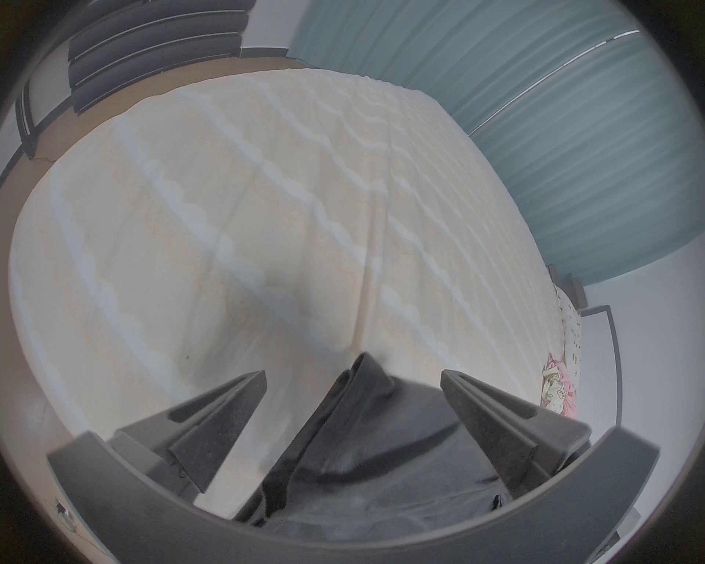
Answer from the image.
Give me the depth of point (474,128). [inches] 35.7 in
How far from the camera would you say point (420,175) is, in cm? 27.2 cm
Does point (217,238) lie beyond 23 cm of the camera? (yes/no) no
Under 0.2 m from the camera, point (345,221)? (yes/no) yes
